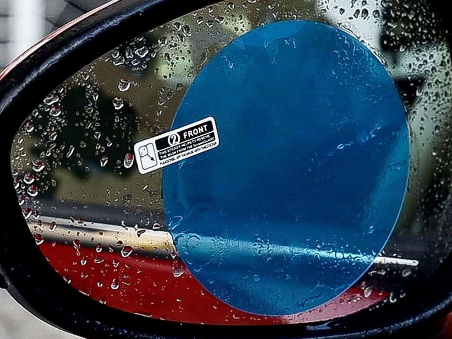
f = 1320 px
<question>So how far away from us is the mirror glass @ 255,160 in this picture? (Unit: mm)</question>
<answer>I'd estimate 430 millimetres.</answer>
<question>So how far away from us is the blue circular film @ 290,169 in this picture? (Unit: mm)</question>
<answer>I'd estimate 437 millimetres.</answer>
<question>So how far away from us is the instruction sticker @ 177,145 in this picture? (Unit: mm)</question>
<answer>I'd estimate 416 millimetres.</answer>
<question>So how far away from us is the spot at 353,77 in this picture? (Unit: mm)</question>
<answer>I'd estimate 436 millimetres.</answer>
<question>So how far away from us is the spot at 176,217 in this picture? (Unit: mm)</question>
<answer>I'd estimate 431 millimetres.</answer>
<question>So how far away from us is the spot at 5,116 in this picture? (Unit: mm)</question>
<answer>I'd estimate 395 millimetres.</answer>
